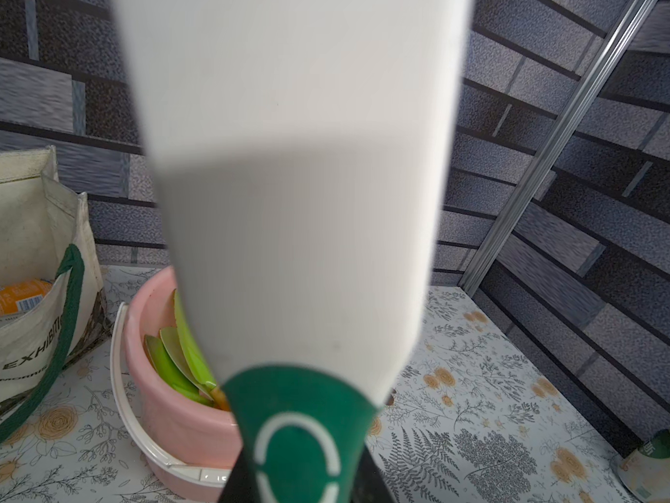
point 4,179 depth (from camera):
31.7 cm.
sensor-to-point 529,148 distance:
87.4 cm.
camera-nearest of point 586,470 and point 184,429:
Point 184,429.
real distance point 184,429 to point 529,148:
94.3 cm.
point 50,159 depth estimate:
33.5 cm.
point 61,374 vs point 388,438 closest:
Point 61,374.
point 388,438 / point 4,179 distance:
58.0 cm.
